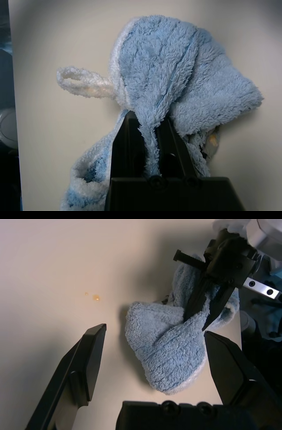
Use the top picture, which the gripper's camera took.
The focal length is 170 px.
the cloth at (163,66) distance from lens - 114 millimeters
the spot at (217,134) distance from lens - 149 millimeters
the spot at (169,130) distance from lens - 101 millimeters
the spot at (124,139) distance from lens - 95 millimeters
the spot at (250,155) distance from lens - 142 millimeters
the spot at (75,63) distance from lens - 212 millimeters
